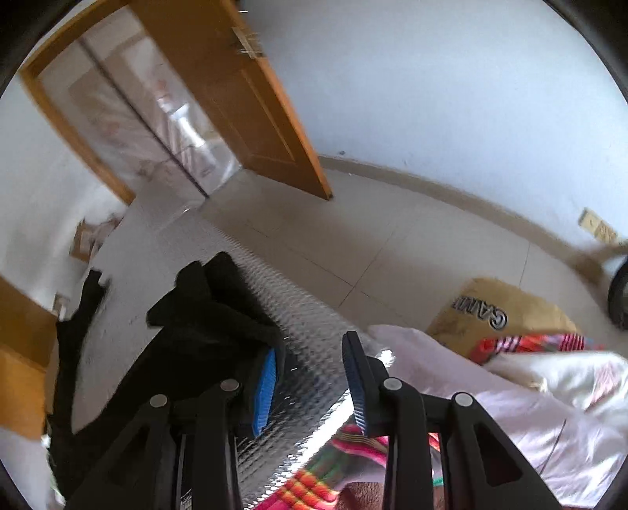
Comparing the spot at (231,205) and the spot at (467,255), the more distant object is the spot at (231,205).
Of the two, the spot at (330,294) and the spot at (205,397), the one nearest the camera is the spot at (205,397).
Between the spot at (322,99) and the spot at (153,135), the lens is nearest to the spot at (322,99).
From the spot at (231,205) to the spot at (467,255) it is 155.2 centimetres.
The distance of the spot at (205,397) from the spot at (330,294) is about 95.8 centimetres.
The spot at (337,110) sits 100.4 centimetres from the camera.
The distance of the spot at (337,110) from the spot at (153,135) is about 134.4 centimetres.
